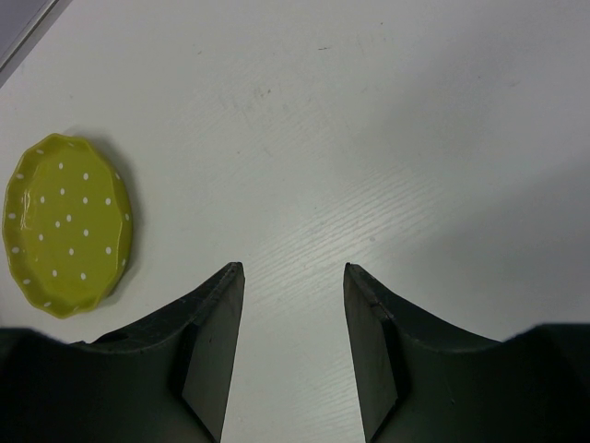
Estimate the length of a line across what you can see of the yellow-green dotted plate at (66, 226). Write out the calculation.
Actual size ≈ 18.9 cm
Edge pixels: (67, 137), (67, 316)
Size in pixels = 316 − 137 = 179 px
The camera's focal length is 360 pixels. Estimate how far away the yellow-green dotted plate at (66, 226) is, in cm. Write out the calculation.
Depth = focal length × actual size ÷ size in pixels = 360 × 18.9 ÷ 179 = 38.0 cm
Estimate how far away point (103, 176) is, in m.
0.370
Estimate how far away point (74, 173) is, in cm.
38.9
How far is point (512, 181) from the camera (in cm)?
23.2
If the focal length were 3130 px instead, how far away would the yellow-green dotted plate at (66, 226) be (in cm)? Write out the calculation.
Depth = focal length × actual size ÷ size in pixels = 3130 × 18.9 ÷ 179 = 330.5 cm
